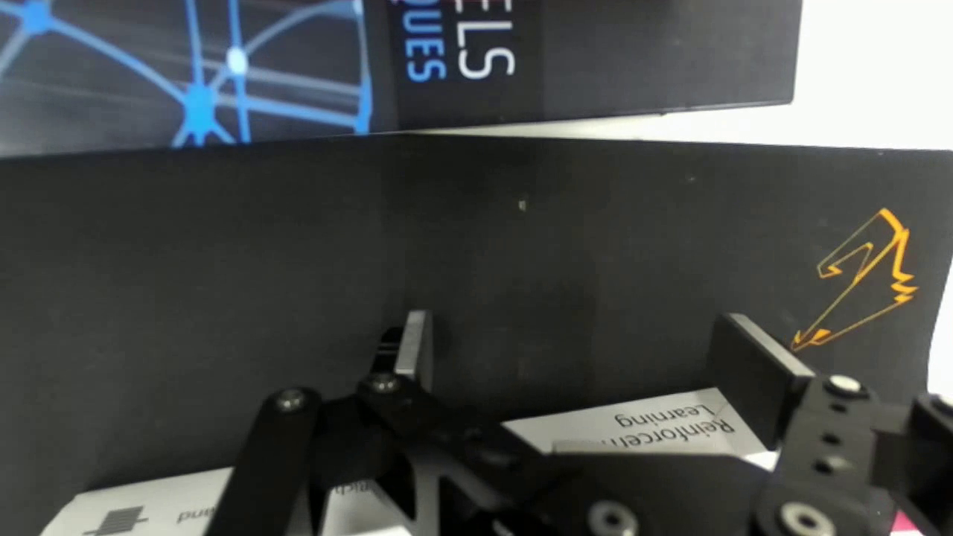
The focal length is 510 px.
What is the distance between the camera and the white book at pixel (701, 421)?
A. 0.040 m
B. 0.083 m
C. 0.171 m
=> C
